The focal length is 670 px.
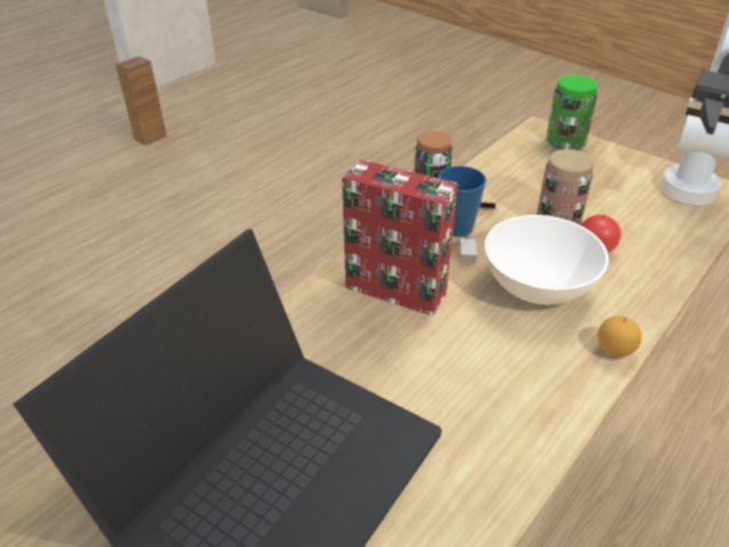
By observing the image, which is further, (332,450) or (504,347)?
(504,347)

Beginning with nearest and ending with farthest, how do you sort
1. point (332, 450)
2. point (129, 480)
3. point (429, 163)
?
point (129, 480), point (332, 450), point (429, 163)

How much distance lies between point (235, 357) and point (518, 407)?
0.393 meters

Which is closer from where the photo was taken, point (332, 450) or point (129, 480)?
point (129, 480)

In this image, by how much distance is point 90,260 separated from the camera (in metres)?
2.375

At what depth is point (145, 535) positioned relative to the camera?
774 millimetres

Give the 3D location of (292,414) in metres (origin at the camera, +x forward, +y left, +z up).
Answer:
(0.905, 0.098, -0.190)

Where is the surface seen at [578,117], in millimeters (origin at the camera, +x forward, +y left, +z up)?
(1415, -450, 328)

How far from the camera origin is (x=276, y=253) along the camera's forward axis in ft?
7.869

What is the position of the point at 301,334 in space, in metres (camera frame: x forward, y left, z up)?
(1.040, 0.098, -0.094)

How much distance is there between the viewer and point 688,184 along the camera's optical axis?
1299 millimetres

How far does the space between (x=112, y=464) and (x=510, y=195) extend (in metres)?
0.899

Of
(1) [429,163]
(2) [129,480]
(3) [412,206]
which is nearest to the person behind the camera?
(2) [129,480]

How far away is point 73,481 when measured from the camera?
0.716 meters

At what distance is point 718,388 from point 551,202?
1080mm

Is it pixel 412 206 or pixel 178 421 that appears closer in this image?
pixel 178 421

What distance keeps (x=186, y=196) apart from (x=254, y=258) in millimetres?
1903

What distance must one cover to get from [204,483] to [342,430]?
0.607 feet

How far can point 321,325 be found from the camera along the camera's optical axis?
1055 mm

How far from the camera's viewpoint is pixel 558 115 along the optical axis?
4.692ft

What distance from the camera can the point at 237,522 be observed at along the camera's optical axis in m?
0.785

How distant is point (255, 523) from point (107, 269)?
1759mm

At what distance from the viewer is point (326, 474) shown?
834 millimetres
